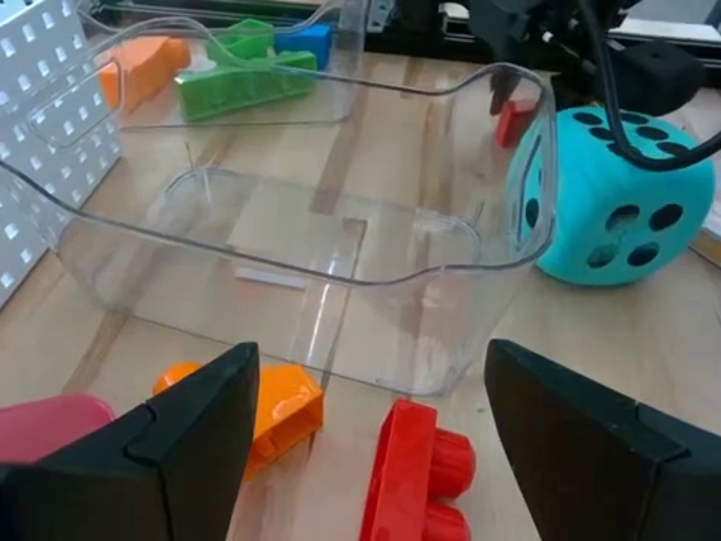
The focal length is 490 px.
<question>From the tips of the fingers, how far is it to the orange brick @ <275, 414>? Answer in m.</question>
<answer>0.111 m away.</answer>
<question>From the tips of the fingers, how far is it to the red brick @ <418, 474>? Answer in m.</question>
<answer>0.101 m away.</answer>
